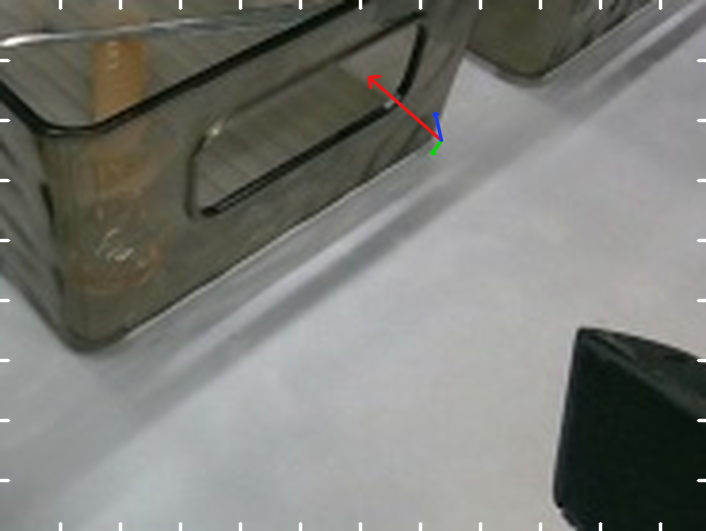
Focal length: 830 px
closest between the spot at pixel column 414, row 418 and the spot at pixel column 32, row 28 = spot at pixel column 414, row 418
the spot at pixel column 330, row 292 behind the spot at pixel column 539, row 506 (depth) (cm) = 3
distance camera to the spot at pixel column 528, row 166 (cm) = 30
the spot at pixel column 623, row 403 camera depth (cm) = 9
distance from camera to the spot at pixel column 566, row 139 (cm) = 31
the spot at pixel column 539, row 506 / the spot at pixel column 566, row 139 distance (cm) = 14
